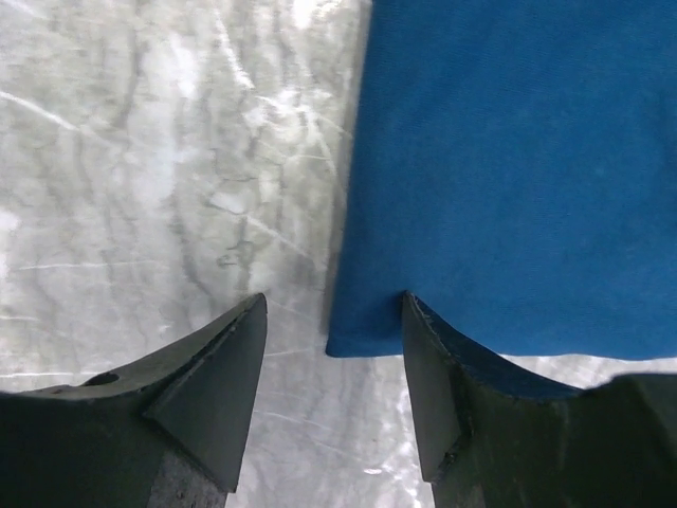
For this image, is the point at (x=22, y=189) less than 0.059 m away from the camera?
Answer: No.
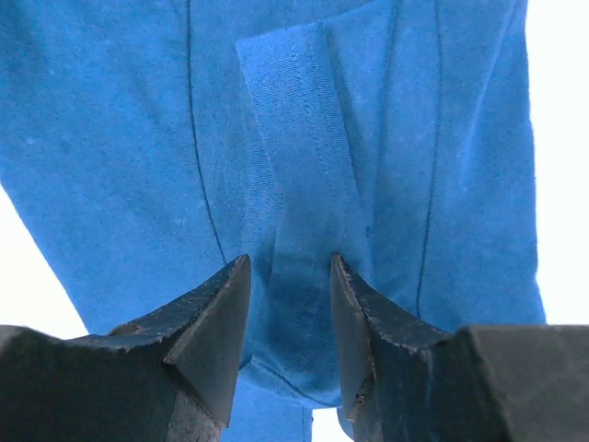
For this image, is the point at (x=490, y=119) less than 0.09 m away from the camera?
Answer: No.
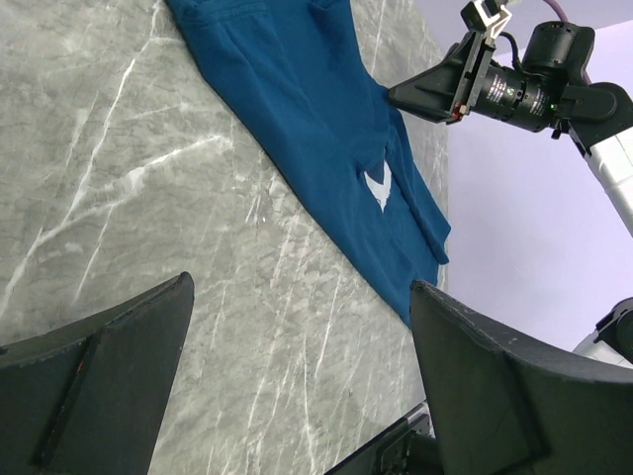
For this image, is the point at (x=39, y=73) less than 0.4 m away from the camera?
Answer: Yes.
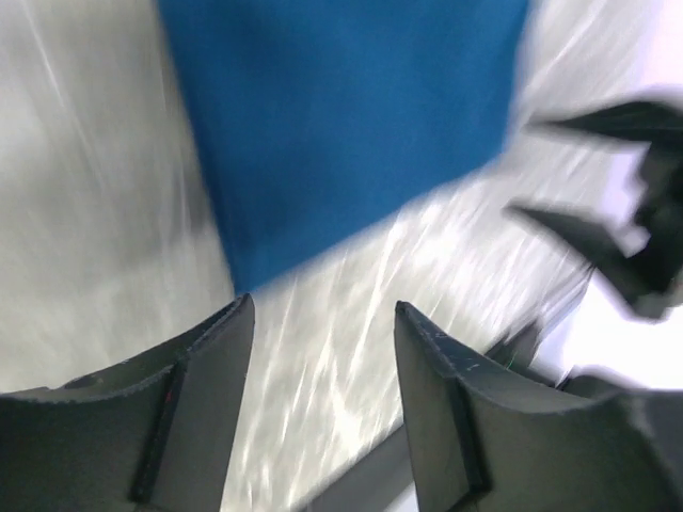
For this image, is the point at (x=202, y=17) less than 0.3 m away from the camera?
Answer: Yes.
